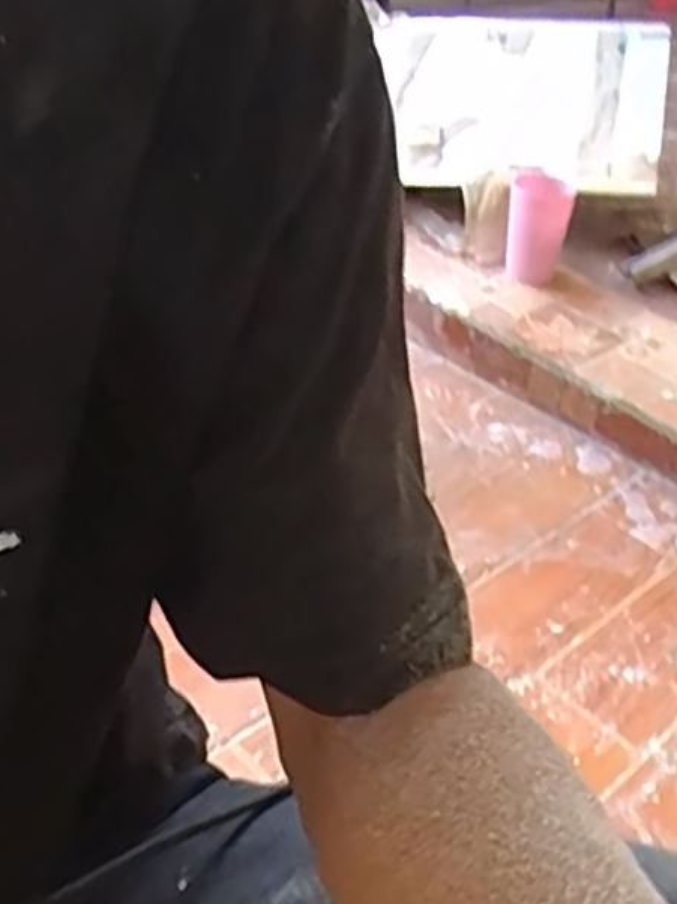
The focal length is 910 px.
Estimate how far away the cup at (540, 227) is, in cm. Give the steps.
Edges: (547, 174), (520, 283)
Actual size ≈ 13.7 cm
Apparent size = √((547 − 520)² + (283 − 174)²) = 112 px
Depth = focal length × actual size ÷ apparent size = 910 × 13.7 ÷ 112 = 111.3 cm
